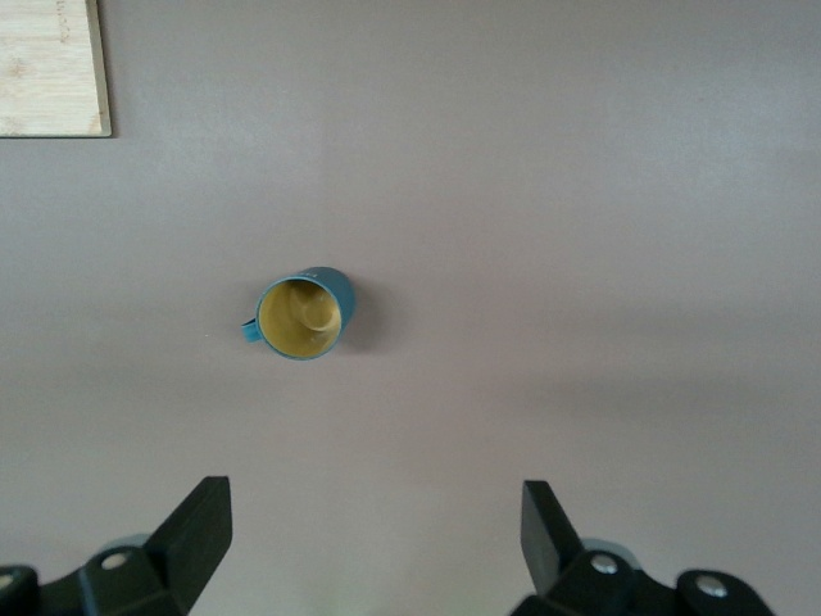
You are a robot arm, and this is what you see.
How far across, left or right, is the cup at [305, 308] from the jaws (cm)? 10.7 centimetres to the left
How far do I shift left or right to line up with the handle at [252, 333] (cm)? 15.4 centimetres to the left
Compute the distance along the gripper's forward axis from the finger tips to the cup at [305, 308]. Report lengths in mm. 404 millimetres
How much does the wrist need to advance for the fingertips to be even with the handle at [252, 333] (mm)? 357 millimetres
